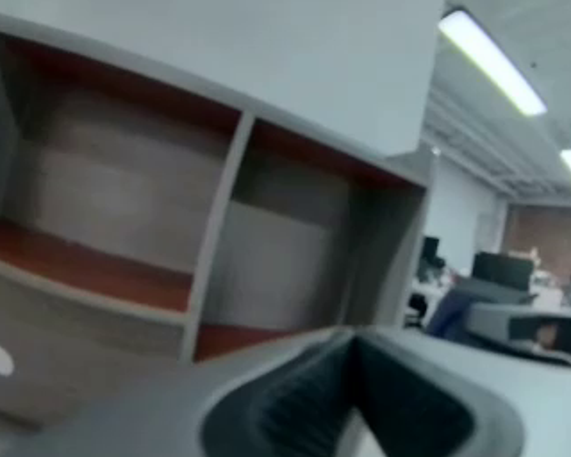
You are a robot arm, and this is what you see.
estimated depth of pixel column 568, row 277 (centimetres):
277.9
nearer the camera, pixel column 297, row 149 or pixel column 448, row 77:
pixel column 297, row 149
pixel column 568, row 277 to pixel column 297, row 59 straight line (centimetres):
508.2
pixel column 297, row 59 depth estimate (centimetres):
37.9
